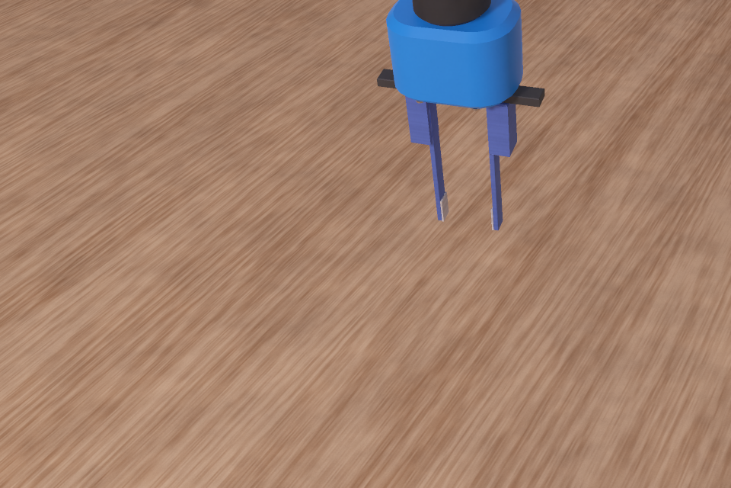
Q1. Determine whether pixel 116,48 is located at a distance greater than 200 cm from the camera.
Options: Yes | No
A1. No

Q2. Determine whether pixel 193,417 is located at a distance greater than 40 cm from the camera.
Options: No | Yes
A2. Yes

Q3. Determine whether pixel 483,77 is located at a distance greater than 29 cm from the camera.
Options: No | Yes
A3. Yes

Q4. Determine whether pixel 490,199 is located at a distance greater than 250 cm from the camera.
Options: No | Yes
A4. No

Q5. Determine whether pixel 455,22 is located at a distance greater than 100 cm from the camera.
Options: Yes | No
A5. No

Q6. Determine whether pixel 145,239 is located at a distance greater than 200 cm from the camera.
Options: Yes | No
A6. No

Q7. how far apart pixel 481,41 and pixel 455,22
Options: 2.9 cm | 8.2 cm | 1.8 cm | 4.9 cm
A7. 1.8 cm

